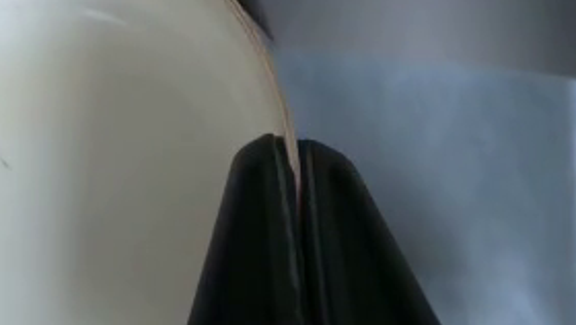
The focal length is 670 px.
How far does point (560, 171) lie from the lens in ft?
2.911

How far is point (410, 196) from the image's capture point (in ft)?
3.041

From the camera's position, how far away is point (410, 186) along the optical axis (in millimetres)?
928

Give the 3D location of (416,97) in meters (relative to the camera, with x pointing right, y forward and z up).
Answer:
(0.173, 0.931, 0.088)

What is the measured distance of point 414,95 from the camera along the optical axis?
931 millimetres

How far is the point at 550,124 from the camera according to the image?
0.893 metres

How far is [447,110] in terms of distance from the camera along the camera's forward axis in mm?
922

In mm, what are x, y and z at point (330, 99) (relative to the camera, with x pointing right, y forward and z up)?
(57, 953, 88)

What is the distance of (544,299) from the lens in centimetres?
87.9

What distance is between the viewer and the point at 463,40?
76.1 cm

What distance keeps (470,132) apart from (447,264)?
0.178 metres

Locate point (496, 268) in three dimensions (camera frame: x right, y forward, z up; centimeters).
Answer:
(27.2, 89.7, -13.9)

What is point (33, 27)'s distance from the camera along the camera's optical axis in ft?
0.561
